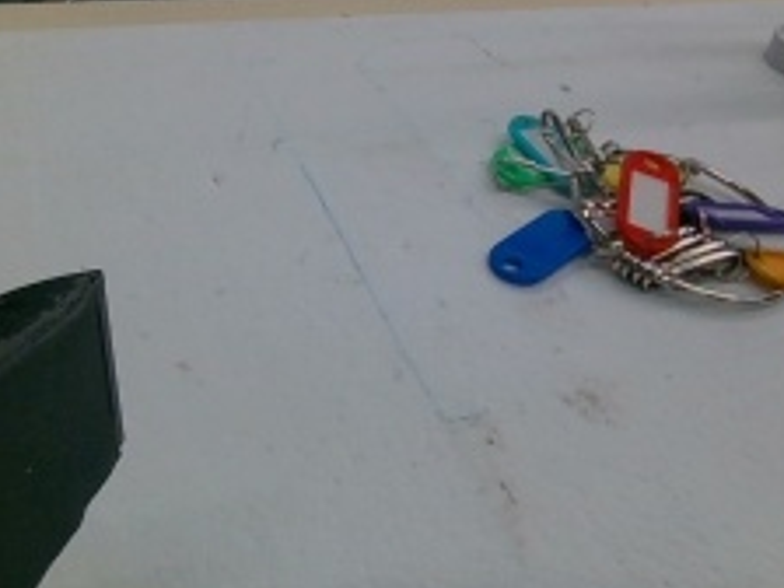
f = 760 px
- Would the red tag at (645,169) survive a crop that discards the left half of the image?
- yes
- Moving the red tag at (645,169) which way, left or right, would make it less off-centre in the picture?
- left
